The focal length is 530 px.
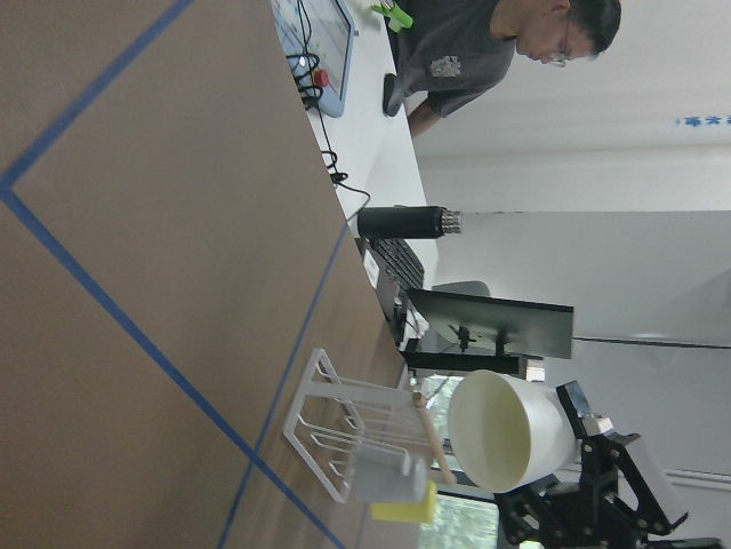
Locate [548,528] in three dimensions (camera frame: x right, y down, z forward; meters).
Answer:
(0.138, 0.190, 0.401)

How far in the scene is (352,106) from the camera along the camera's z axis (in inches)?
44.40

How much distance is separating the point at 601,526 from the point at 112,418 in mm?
381

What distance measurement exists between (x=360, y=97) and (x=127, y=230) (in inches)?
32.85

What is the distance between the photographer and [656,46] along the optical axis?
2.35m

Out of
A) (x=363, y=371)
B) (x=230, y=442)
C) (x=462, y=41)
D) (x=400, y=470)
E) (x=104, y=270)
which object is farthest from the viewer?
(x=462, y=41)

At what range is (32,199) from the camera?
358 mm

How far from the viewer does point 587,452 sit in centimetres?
38.2

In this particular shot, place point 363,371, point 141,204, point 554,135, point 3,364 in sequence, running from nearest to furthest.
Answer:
point 3,364
point 141,204
point 363,371
point 554,135

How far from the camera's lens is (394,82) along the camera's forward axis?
1.32 metres

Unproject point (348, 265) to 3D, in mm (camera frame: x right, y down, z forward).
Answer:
(-28, -19, 867)

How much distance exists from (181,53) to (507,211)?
2.06 m

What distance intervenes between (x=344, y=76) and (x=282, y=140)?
409mm

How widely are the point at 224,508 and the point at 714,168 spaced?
2.40m

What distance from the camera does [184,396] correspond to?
1.654ft

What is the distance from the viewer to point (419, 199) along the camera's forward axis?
1626mm

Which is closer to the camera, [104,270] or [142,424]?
[104,270]

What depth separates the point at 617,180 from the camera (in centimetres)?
231.7

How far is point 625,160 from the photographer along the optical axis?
237.0cm

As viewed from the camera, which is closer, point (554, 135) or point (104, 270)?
point (104, 270)

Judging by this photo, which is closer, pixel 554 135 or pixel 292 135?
pixel 292 135

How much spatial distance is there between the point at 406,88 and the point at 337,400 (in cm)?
119.4

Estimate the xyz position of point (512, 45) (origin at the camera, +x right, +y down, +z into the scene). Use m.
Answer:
(0.437, -0.693, 1.586)
